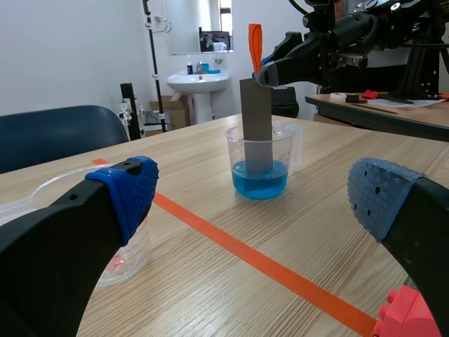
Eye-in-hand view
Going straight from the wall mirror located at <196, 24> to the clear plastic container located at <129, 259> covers 273.4 cm.
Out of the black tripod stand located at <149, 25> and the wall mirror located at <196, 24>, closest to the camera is the black tripod stand.
